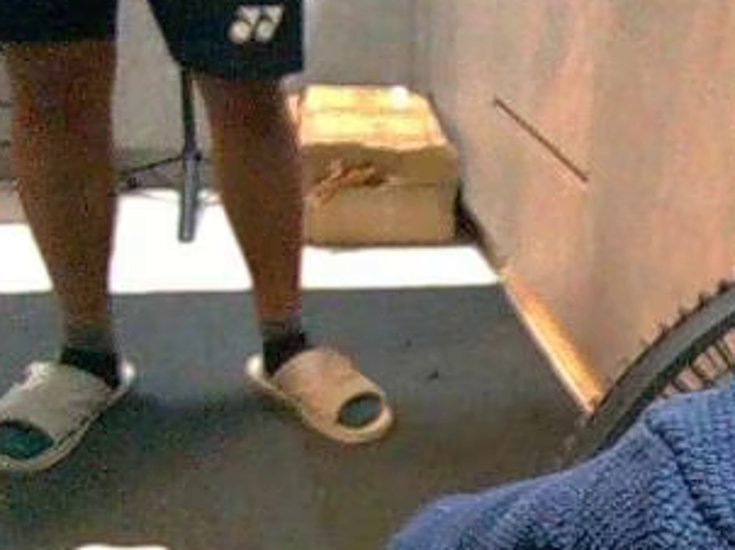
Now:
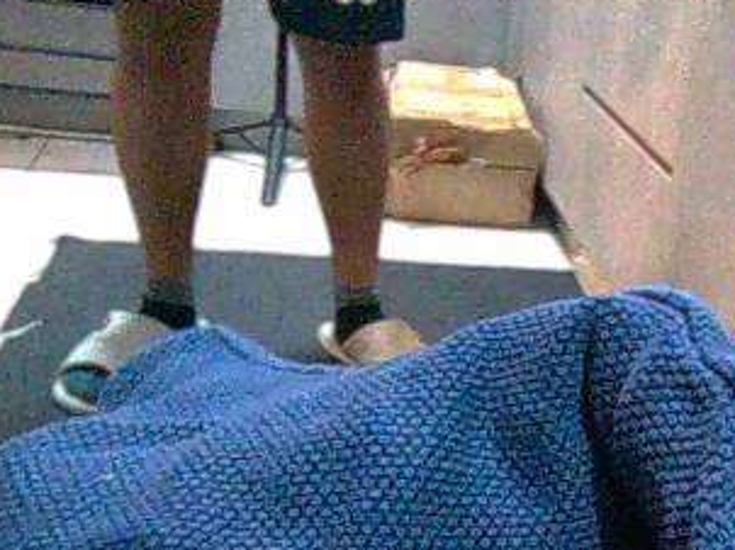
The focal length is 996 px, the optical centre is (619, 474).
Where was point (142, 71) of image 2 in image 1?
[41, 122]
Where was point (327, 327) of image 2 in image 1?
[255, 361]
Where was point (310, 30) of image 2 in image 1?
[211, 69]
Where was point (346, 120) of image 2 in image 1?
[257, 156]
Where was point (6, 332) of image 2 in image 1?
out of view
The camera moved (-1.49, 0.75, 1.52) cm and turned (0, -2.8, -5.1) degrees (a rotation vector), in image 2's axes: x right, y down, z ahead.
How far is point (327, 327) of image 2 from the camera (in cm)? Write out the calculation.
Same point in image 1: (255, 361)
Lens distortion: small
Without the rotation = (255, 361) rotated by (0, 2.8, 5.1) degrees = (320, 334)
Shift in x = 320 - 327 = -7 px, too small to triangulate
Depth: about 134.5 cm
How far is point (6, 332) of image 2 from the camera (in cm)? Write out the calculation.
Same point in image 1: out of view, so can't triangulate
Depth: about 125.7 cm
